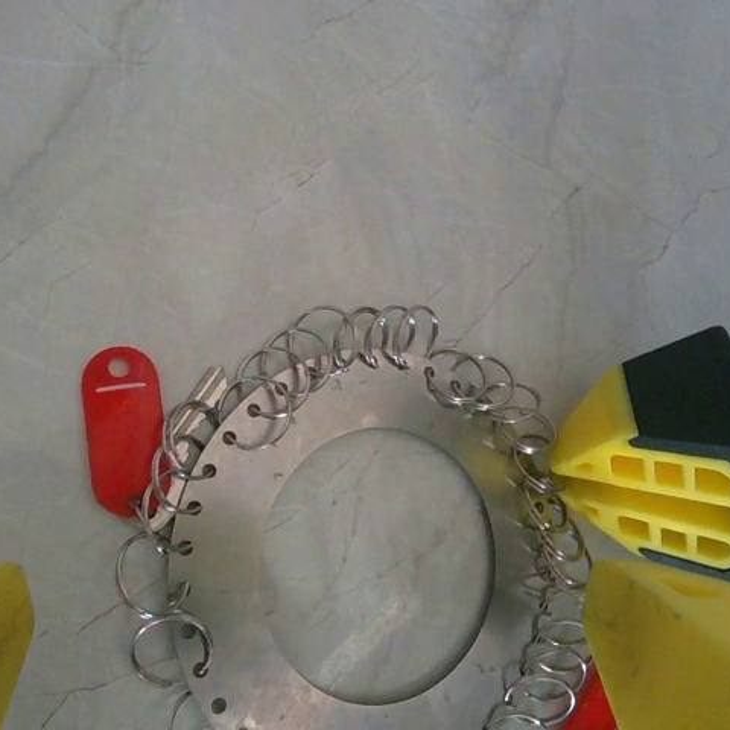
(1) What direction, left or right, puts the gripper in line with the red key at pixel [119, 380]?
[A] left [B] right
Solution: A
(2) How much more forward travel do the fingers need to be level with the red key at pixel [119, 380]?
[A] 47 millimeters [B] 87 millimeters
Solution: B
